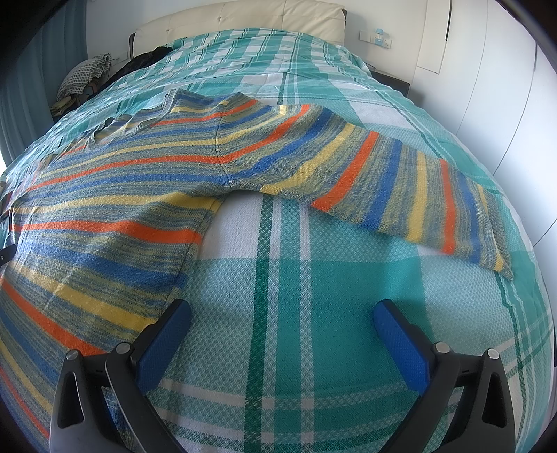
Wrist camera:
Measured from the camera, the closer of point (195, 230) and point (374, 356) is point (374, 356).
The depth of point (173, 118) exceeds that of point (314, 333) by 11.6 centimetres.
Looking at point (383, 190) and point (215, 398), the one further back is point (383, 190).
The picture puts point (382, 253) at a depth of 10.6 centimetres.
